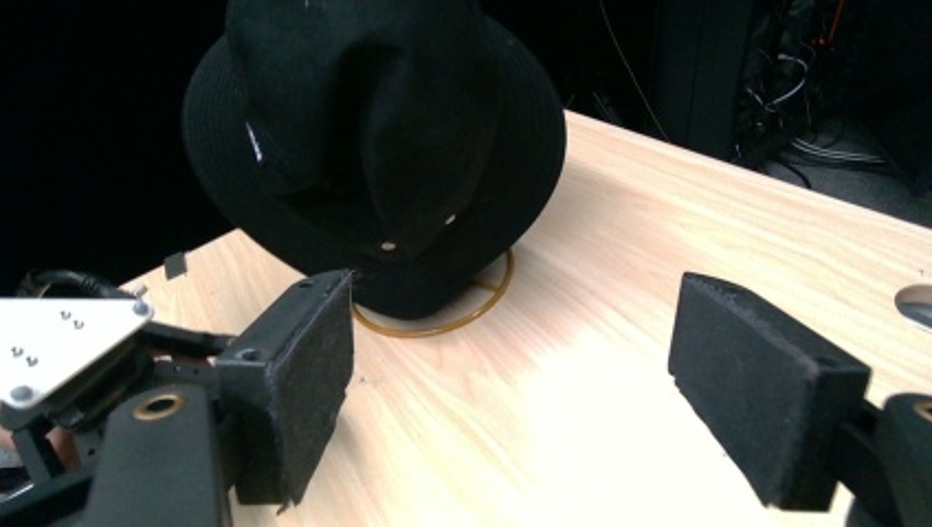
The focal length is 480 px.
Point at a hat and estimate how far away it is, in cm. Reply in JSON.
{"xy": [374, 121], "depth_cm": 23.7}
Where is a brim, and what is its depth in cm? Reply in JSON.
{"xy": [403, 290], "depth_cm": 36.0}
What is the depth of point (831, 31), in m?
1.485
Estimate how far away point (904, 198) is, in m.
1.337
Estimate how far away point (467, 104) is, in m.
0.244
